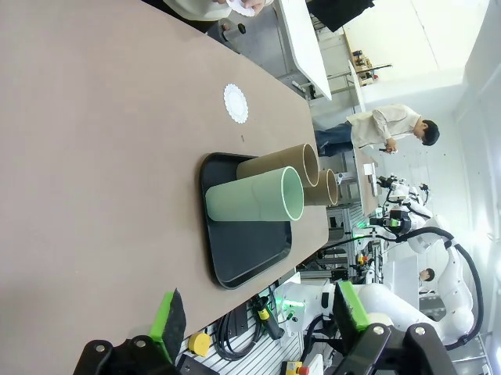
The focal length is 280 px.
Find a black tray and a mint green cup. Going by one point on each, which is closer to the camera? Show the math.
Black tray: pixel (244, 248), depth ≈ 58.8 cm
Mint green cup: pixel (270, 195), depth ≈ 41.9 cm
Depths: 41.9 < 58.8
Answer: mint green cup
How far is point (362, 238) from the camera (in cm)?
239.1
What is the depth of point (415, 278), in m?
2.056
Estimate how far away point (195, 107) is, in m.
0.514
